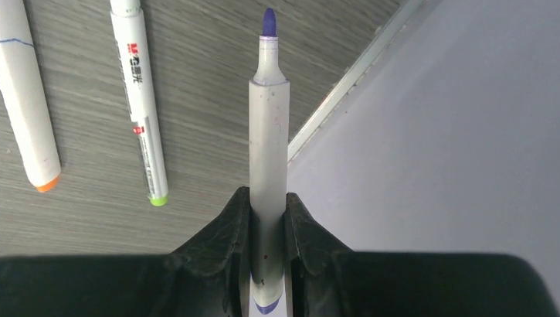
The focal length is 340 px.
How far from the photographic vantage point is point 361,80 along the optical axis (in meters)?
0.150

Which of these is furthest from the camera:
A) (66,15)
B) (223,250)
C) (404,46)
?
(404,46)

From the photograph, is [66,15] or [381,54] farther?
[381,54]

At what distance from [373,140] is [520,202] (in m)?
0.064

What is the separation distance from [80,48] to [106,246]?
0.138 metres

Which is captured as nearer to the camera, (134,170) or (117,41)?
(117,41)

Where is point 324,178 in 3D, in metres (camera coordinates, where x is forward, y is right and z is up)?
(0.174, 0.023, -0.011)

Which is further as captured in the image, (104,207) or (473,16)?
(104,207)

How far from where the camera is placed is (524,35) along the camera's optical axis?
10.8cm

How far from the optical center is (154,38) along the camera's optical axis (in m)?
0.118

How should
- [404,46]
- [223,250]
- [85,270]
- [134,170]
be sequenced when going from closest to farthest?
[85,270] → [223,250] → [404,46] → [134,170]

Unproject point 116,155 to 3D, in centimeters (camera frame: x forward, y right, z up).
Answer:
(15.5, -7.7, 0.1)

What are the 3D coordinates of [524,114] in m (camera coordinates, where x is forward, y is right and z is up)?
(0.103, 0.076, 0.014)

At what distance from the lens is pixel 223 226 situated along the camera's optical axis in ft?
0.322

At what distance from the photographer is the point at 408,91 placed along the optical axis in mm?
141

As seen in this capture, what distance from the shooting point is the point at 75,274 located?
0.032 m

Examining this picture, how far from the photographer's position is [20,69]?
0.107 meters

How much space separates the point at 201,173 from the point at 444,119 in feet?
0.382

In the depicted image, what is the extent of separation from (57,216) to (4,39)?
11.2 cm

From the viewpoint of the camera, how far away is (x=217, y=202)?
19.6 cm

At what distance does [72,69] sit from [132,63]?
0.088ft

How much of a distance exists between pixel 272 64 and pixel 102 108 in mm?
82

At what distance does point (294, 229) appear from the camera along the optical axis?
0.097m
